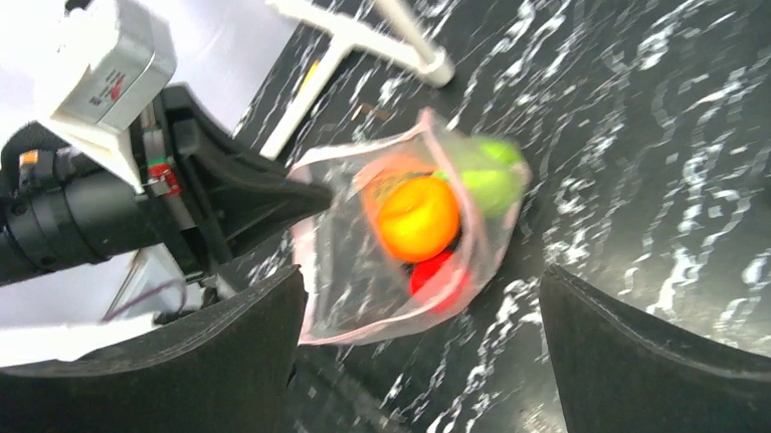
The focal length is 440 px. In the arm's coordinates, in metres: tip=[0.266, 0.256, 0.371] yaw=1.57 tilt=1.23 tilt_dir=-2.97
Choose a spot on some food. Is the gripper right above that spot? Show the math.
Food: at (418, 221)
Spot straight below the gripper: (567, 330)
Offset right in the picture ≈ -0.083 m
Offset up in the picture ≈ 0.078 m
Picture right, in the arm's axes = (cos(yaw), sin(yaw)) = (cos(1.57), sin(1.57)) = (0.001, 1.000)
Picture up, in the arm's axes = (-sin(yaw), cos(yaw)) = (-1.000, 0.001)
Move = offset right · picture right + offset up · picture up = -0.083 · (0.001, 1.000) + 0.078 · (-1.000, 0.001) = (-0.078, -0.083) m
Target = tip + move = (0.266, 0.256) + (-0.078, -0.083) = (0.188, 0.173) m
Distance to move = √((-0.078)² + (-0.083)²) = 0.114 m
Lined up (within 0.02 m)? 0.114 ≥ 0.02, so no
